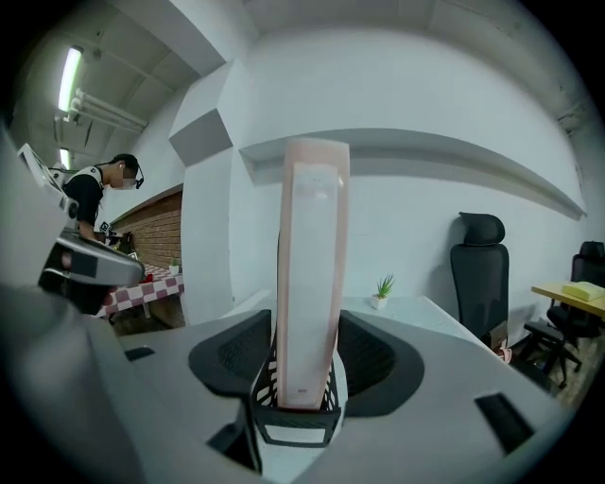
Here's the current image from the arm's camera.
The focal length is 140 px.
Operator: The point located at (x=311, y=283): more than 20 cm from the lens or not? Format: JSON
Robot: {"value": false}
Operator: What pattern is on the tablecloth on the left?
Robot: Red and white checks
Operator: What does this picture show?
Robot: A fisheye view of a black gripper holding a tall, pale pink and white object over a light table in a white-walled room, with office chairs on the right and a person in a cap on the left.
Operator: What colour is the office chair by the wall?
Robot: Black
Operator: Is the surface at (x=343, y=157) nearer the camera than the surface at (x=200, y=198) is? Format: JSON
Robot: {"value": true}
